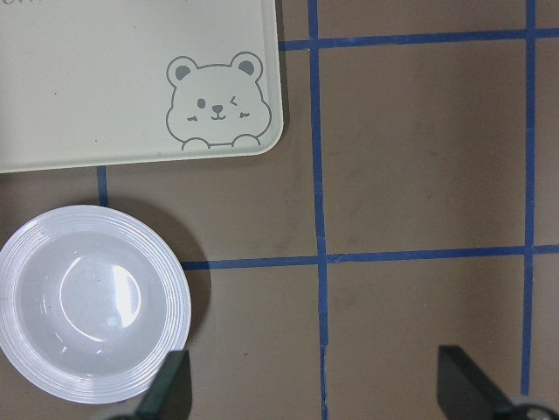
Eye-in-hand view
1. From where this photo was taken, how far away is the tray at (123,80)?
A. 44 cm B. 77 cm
A
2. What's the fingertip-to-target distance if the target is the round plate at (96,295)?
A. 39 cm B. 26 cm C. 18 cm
A
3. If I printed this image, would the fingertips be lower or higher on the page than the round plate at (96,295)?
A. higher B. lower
B
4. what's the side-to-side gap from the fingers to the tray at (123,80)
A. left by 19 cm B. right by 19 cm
A
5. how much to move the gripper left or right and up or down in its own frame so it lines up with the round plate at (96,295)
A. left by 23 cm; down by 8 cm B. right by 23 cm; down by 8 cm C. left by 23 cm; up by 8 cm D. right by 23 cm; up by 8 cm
A
